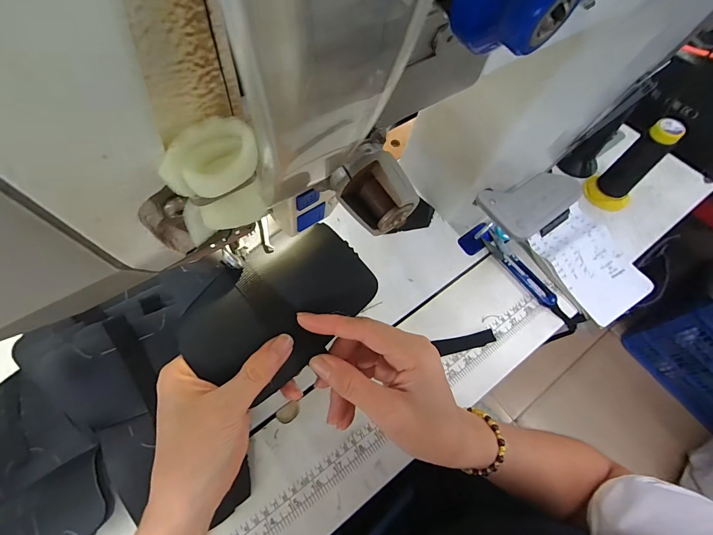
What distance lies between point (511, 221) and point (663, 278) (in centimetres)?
39.3

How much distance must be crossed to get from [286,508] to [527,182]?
413 mm

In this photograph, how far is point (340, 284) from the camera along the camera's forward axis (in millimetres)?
232

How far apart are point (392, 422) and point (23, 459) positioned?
1.212 feet

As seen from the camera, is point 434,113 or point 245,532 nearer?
point 245,532

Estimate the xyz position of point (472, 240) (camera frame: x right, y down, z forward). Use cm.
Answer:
(15.7, -3.6, 47.1)

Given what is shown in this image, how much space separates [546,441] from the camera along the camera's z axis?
0.318m

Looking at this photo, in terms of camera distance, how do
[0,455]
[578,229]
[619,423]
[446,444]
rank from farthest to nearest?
[619,423], [578,229], [0,455], [446,444]

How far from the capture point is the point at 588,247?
46.5cm

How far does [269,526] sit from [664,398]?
179.4 cm

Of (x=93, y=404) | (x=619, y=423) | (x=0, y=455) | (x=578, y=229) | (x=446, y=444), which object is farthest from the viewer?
(x=619, y=423)

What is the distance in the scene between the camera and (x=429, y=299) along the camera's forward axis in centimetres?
43.4

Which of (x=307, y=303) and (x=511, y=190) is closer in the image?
(x=307, y=303)

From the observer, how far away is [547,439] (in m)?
0.321

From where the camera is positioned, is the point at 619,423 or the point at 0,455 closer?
the point at 0,455

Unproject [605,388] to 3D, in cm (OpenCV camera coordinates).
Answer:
(101.6, 49.5, 143.3)

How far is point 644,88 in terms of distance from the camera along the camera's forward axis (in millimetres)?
323

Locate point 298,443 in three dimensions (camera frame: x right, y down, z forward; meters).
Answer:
(-0.060, 0.180, 0.357)

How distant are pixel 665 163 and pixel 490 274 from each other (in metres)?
0.415

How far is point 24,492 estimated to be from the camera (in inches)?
12.57

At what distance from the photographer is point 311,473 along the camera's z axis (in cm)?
34.6

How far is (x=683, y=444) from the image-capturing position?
1229 mm

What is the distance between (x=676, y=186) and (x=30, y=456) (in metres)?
0.940
